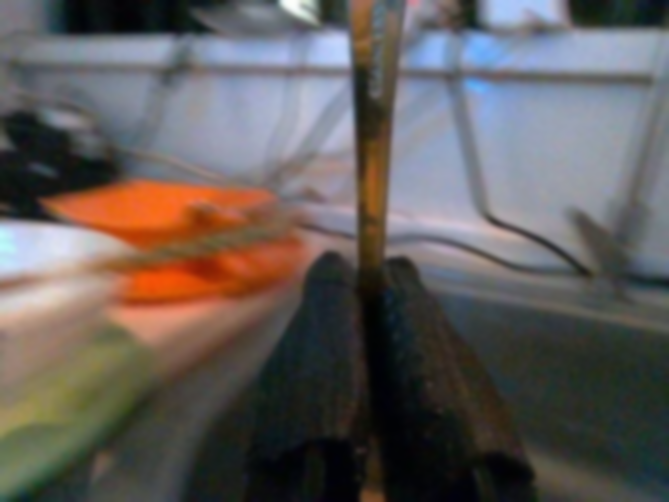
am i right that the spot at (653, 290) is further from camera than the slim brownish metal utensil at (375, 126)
Yes.
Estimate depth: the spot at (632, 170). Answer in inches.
14.4 inches or so.
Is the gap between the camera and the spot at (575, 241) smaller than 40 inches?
Yes.
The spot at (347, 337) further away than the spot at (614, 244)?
No.
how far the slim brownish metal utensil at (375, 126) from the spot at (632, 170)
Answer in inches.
My estimate is 15.3 inches.
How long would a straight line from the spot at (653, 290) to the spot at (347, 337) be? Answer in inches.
Approximately 17.9 inches.
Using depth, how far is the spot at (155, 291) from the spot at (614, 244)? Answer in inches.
Around 15.1 inches.
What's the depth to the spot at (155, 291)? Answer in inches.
Estimated at 13.1 inches.
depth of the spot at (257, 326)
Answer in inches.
It's 11.8 inches away.
